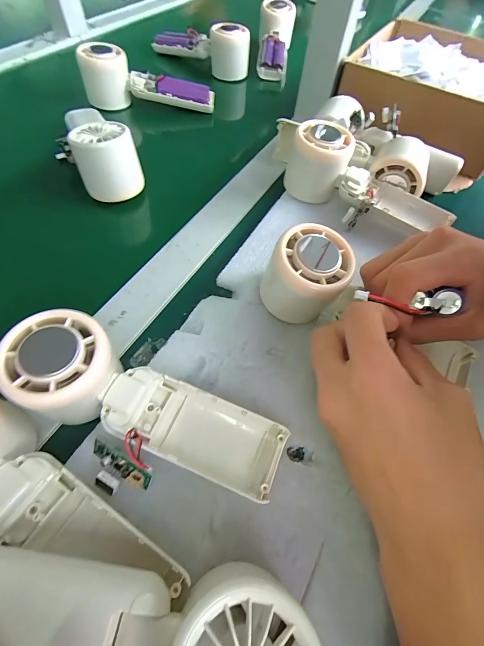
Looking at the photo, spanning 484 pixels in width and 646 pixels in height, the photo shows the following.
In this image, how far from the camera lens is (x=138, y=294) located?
256 mm

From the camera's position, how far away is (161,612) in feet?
0.394

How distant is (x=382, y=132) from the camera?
1.088ft

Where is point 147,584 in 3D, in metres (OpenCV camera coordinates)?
(-0.039, 0.108, 0.128)

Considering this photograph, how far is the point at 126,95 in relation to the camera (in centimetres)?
40.2

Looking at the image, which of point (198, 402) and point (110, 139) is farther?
point (110, 139)

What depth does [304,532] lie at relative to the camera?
170mm

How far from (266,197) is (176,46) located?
0.357 meters

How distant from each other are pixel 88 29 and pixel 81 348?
0.639 metres

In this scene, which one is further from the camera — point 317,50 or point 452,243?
point 317,50

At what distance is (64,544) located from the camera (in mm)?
153

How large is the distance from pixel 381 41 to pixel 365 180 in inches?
10.32

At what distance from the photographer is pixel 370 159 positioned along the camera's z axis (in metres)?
0.318

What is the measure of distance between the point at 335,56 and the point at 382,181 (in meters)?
0.646

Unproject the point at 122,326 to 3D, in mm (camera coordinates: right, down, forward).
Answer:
(-93, 3, 240)

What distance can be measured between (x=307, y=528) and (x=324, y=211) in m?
0.271

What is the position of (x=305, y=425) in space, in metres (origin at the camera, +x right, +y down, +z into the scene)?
(0.042, 0.068, 0.204)

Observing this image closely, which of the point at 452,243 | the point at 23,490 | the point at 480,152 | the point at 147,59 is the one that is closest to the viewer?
the point at 23,490

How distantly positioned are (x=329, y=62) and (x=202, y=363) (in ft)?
2.840

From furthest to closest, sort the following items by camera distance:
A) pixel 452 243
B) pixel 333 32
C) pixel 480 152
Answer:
pixel 333 32 > pixel 480 152 > pixel 452 243

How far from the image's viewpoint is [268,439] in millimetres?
189

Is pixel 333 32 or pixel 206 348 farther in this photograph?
pixel 333 32

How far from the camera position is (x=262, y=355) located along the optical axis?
0.227m
